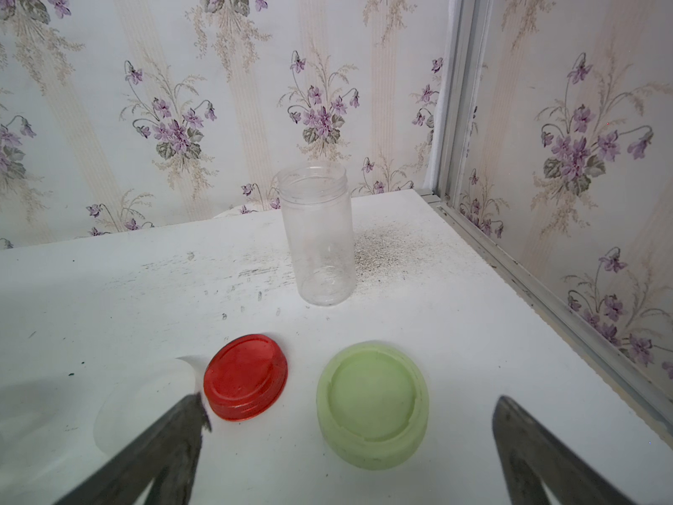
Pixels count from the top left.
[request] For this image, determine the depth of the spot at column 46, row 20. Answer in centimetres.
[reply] About 35.8 centimetres from the camera.
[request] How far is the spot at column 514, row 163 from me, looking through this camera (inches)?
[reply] 15.3 inches, roughly.
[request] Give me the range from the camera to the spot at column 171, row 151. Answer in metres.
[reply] 0.449 metres, roughly.
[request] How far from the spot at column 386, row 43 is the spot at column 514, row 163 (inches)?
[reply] 10.1 inches or so.
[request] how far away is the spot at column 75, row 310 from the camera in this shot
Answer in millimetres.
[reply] Roughly 310 millimetres.
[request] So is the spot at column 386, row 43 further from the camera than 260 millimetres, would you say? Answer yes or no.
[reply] yes
